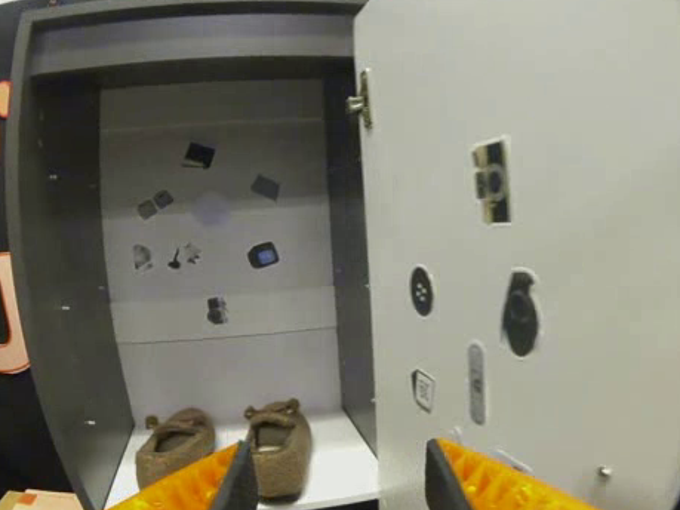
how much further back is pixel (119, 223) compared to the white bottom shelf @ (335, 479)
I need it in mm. I'd say 139 millimetres.
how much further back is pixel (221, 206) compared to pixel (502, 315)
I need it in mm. I'd say 463 millimetres.
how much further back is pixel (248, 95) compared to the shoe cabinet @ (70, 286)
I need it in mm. I'd say 217 millimetres.
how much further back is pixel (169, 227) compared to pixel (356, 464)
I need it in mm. I'd say 128 millimetres.
